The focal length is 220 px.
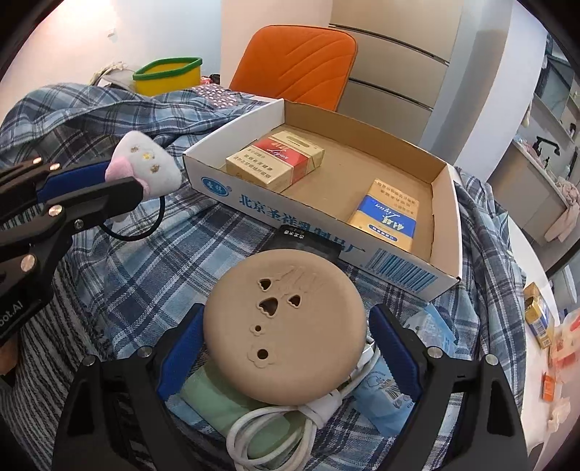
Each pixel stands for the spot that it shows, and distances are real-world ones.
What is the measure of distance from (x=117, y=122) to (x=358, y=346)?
327mm

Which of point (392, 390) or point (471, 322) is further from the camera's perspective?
point (471, 322)

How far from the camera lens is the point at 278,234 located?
154 millimetres

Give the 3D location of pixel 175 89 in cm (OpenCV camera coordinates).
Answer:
(-20.9, -28.3, 29.4)

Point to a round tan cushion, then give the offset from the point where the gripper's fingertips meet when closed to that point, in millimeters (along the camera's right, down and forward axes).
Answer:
(286, 326), offset (-2, 1, -33)

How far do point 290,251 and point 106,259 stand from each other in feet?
0.456

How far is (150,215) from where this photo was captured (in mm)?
162

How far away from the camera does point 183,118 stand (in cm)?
25.3

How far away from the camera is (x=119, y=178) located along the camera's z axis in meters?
0.081

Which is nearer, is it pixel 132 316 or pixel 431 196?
pixel 132 316

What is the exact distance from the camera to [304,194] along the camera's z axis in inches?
8.14

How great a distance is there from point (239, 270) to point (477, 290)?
0.216m

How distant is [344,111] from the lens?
87.0 centimetres

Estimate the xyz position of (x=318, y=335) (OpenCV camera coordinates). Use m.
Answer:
(0.013, 0.041, 0.093)

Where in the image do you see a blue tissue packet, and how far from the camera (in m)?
[392, 391], 0.088 m

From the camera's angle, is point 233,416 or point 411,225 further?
point 411,225

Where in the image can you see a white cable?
(261,431)

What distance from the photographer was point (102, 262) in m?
0.136

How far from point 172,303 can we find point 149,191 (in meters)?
0.076

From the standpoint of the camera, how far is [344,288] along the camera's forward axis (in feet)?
0.348

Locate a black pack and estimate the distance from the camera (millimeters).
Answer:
[308, 243], 150 millimeters
